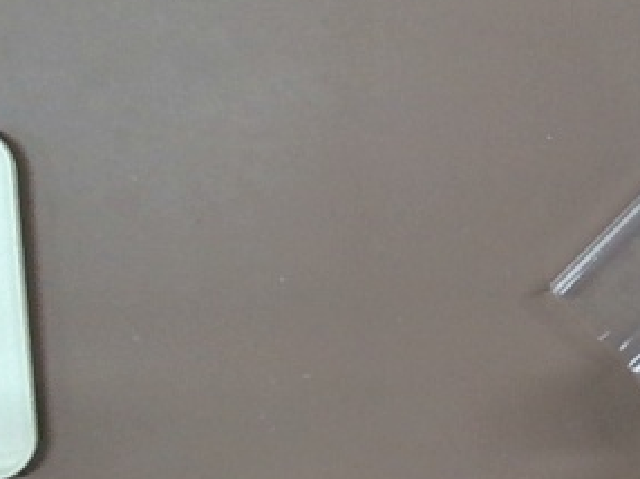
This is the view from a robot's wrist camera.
What distance separates pixel x=462, y=108 from the camera? Give it in meters. Leave out the unit. 0.602
What distance separates pixel x=533, y=115 from the camera? Give it in meters. Leave out the unit. 0.591
What distance separates pixel x=600, y=74 from the camera? Give it in meters. Leave out the unit. 0.579
What distance separates pixel x=336, y=106 from the camera? Give it in meters. Leave out the unit. 0.620
What distance separates pixel x=10, y=433 from the camera? Give it in meters. Leave out the unit. 0.691
What distance separates pixel x=323, y=204 from the camera? Give it in meters. Leave out the unit. 0.629
In three-dimensional space, how far apart are pixel x=336, y=106 and pixel x=10, y=433? Give it in meters. Leave out the unit. 0.335
How far away from the viewer does pixel x=74, y=388 sit? Give it in meters. Leave out the unit. 0.680
